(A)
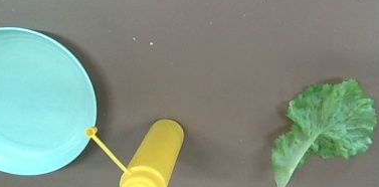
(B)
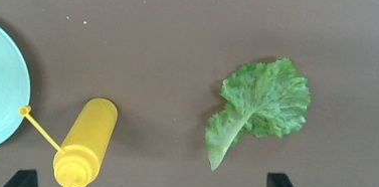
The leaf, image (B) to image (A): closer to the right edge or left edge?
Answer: Right edge
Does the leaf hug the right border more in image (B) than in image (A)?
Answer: No
